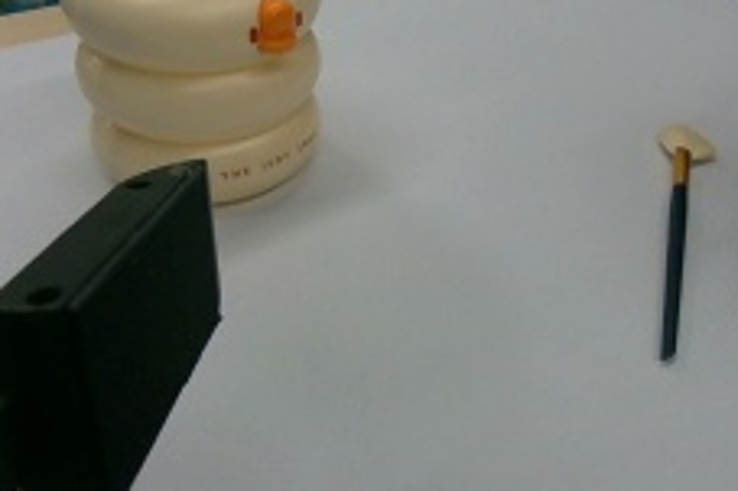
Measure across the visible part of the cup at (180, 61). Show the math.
Actual size ≈ 9.8 cm
Edges: (76, 61), (320, 61)
Size in the image = 320 − 76 = 244 px
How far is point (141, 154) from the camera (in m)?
0.29
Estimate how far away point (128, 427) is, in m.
0.07
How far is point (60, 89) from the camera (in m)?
0.38
